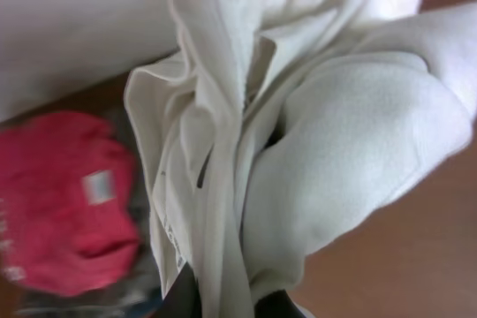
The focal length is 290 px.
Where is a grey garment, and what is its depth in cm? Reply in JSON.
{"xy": [104, 303], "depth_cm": 34.2}
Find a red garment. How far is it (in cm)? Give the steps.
Pixel: (54, 177)
Endpoints: (36, 119), (94, 288)
Span in the image = sqrt((94 - 36)^2 + (288 - 119)^2) = 179 px
Actual span ≈ 22.6 cm
Depth = focal length * actual span / span in the image = 290 * 22.6 / 179 = 36.6 cm
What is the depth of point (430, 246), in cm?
29.3
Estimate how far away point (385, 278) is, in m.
0.306
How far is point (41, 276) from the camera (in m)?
0.355
